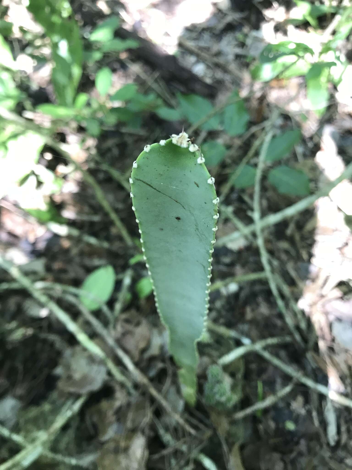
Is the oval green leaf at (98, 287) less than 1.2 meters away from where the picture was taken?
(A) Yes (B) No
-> A
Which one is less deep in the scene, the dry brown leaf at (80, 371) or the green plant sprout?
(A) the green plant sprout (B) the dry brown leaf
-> A
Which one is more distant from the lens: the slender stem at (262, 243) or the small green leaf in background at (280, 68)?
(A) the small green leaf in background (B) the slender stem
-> B
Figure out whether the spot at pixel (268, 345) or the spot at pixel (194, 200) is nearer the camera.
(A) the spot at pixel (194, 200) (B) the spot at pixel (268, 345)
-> A
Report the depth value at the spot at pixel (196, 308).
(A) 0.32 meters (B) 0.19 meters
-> A
